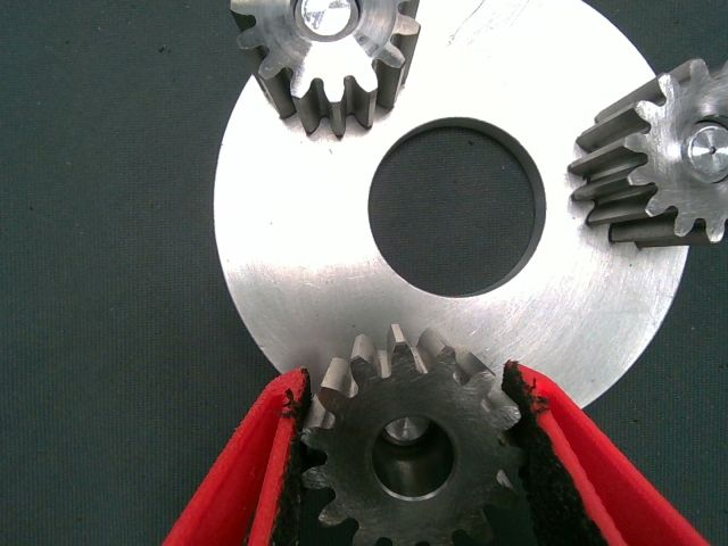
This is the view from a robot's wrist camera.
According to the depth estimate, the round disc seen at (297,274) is 12.2 cm from the camera.
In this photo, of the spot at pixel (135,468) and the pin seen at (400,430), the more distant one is the spot at pixel (135,468).
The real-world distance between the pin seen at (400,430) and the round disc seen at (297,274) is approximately 5.2 cm.
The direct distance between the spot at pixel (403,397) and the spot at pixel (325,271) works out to 5.3 cm.
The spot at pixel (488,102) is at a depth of 12.2 cm.
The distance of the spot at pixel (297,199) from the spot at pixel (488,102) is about 6.0 cm.
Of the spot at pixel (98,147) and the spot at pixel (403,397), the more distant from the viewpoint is the spot at pixel (98,147).
